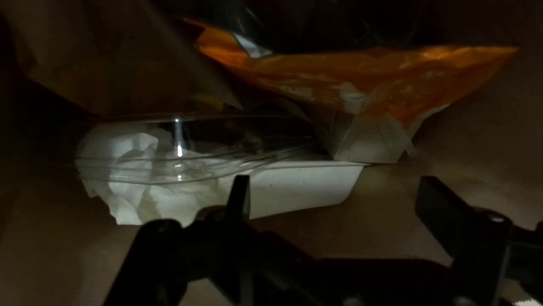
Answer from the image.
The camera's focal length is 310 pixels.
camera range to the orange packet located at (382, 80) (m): 0.137
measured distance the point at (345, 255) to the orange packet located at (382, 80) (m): 0.204
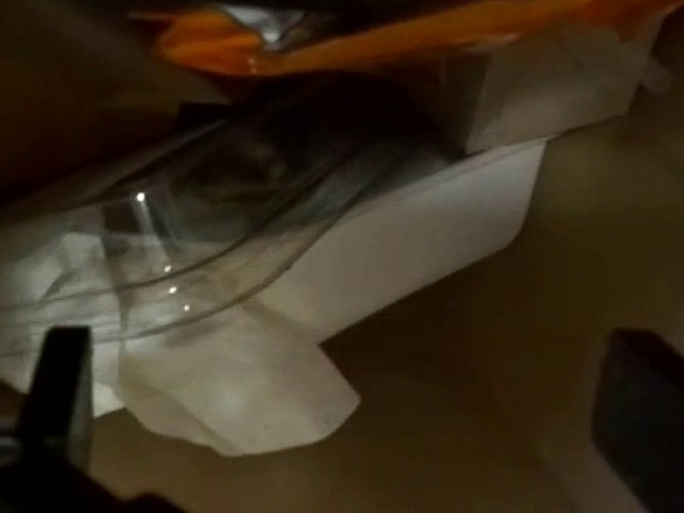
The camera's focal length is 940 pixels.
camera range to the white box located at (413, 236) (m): 0.340
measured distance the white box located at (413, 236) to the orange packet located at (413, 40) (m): 0.134
